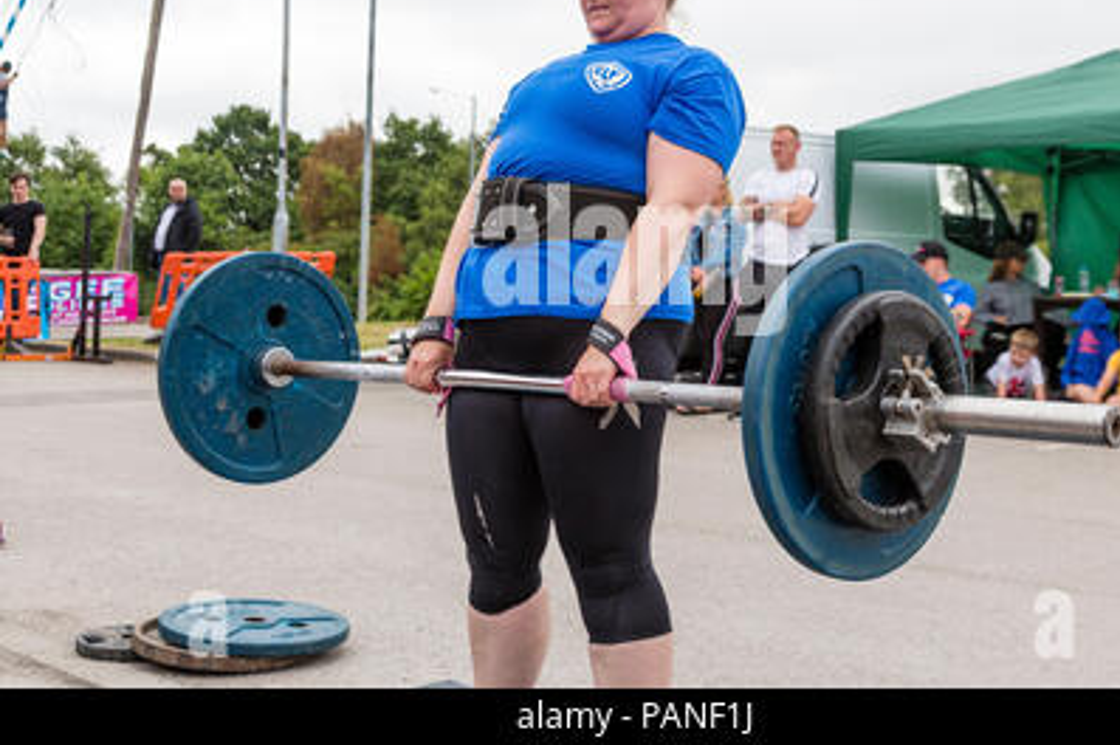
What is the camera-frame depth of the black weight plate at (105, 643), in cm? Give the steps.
Edges: (74, 647), (132, 643)
Real size across the line of sight ~ 15.6 cm
Apparent size = sqrt((132 - 74)**2 + (647 - 643)**2) = 58 px
Focal length ~ 1390 px
Distance from the camera = focal length * real size / apparent size = 1390 * 15.6 / 58 = 373.9 cm
